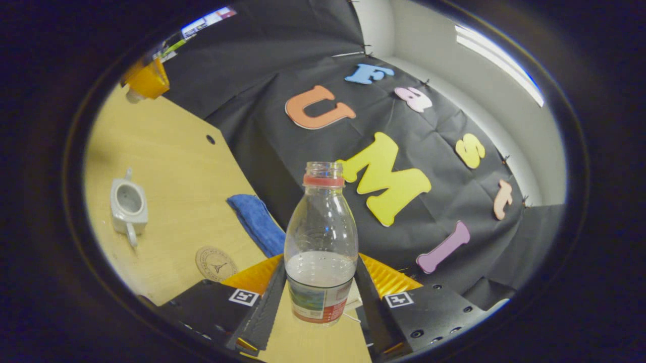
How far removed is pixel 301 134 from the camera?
71.3 centimetres

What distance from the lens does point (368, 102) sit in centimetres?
77.8

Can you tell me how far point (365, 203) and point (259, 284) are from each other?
57.4 centimetres

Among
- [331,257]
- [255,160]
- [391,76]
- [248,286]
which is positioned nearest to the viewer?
[248,286]

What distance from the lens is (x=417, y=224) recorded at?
55.9cm

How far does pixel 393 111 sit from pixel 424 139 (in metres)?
0.243

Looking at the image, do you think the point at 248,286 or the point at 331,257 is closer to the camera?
the point at 248,286

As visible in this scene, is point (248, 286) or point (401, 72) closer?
point (248, 286)

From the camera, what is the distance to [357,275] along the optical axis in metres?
0.107

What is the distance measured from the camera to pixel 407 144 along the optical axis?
0.673m

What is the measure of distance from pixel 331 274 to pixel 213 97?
1164mm

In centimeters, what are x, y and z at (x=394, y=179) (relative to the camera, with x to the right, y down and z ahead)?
(29.0, -2.6, 62.7)

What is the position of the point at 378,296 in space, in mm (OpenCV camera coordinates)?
(32, 75, 71)

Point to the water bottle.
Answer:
(321,242)

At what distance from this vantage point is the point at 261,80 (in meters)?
0.818

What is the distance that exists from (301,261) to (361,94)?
0.990 m

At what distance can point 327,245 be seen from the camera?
10.6 centimetres

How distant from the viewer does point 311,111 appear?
0.756 m
